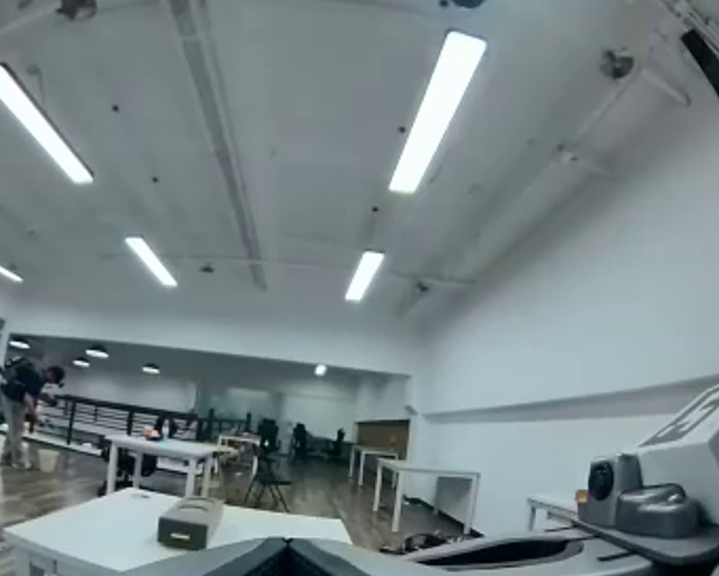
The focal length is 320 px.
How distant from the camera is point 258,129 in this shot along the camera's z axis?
2.692 meters

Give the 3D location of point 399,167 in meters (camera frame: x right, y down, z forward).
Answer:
(0.283, -0.820, 2.278)

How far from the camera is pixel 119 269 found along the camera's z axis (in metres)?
4.550

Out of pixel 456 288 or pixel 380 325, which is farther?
pixel 380 325

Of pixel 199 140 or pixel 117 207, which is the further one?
pixel 117 207

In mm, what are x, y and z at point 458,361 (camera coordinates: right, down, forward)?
(1313, 911, 4153)

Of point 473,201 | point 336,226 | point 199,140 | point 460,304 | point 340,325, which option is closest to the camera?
point 199,140

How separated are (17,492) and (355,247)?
469.1 cm

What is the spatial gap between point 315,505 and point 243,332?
2784 millimetres

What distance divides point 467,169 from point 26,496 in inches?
198.31

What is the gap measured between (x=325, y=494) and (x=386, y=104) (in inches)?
190.09

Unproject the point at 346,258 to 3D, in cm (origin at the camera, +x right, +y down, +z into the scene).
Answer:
(-16.5, -39.9, 445.6)

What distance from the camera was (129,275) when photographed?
14.958 ft

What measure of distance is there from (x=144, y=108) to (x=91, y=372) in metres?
4.395

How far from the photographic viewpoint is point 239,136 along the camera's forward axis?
2.728 metres

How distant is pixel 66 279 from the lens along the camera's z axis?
422.8cm

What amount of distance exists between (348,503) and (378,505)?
0.428 metres

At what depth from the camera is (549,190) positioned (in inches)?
106.50

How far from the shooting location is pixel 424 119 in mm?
1914

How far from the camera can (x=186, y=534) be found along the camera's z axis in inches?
18.48

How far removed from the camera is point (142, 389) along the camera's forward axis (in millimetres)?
4265

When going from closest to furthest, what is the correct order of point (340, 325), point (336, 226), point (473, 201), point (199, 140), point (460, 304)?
point (199, 140), point (473, 201), point (336, 226), point (460, 304), point (340, 325)

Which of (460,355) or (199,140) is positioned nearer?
(199,140)
